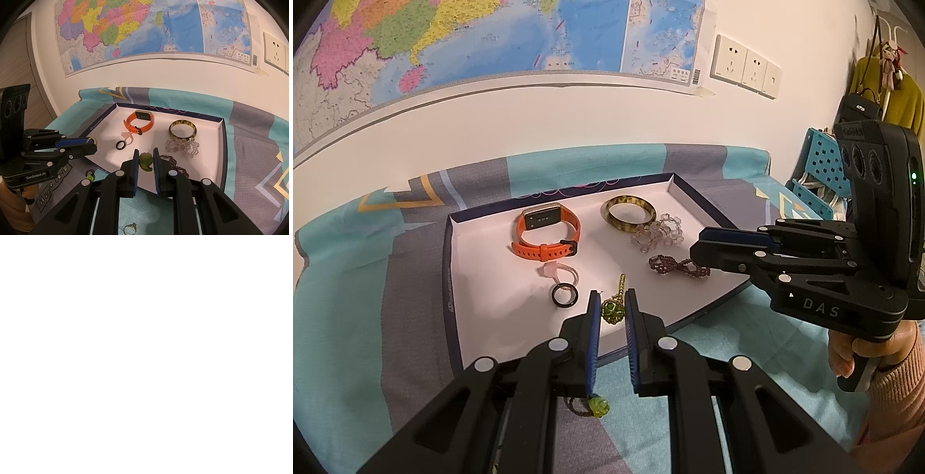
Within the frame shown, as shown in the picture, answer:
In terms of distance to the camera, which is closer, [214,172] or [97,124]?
[214,172]

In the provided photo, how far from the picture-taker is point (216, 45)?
17.2cm

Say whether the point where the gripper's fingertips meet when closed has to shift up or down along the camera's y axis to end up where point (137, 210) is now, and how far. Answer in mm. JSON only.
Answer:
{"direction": "down", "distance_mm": 91}

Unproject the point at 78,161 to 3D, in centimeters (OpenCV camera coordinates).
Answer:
(-15.5, 8.5, 21.2)

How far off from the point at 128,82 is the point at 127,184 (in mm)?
360

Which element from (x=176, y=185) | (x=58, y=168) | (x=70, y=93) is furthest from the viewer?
(x=70, y=93)

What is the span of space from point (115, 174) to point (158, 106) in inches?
11.46

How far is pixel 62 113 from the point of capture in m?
0.42

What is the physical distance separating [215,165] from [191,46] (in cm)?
27.2

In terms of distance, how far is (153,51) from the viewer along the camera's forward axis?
0.26 meters

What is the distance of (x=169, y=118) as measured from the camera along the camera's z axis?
0.871ft

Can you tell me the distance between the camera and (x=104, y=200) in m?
0.05

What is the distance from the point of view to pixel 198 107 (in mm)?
281

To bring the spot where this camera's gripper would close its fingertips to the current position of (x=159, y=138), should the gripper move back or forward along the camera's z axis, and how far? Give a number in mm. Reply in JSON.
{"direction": "forward", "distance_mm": 102}

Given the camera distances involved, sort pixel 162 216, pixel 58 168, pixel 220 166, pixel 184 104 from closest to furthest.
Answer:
pixel 58 168 → pixel 162 216 → pixel 220 166 → pixel 184 104

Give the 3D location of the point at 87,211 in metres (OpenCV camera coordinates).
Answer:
(-0.036, 0.054, 0.047)

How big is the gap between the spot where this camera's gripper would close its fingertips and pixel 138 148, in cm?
9.1

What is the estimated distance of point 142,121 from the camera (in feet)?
0.92

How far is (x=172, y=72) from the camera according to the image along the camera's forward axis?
279 millimetres

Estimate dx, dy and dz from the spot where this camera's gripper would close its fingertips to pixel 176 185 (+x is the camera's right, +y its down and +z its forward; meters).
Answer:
(0.020, 0.005, -0.064)

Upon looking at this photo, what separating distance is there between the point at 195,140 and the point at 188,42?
0.24 metres

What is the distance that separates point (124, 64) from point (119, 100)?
0.14 metres

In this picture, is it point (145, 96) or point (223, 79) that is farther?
point (145, 96)

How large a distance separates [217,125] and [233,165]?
0.332 ft

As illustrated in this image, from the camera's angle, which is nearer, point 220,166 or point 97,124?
point 220,166

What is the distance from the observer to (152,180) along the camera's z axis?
0.16 metres

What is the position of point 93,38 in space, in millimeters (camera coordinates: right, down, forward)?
(-205, -341, 303)
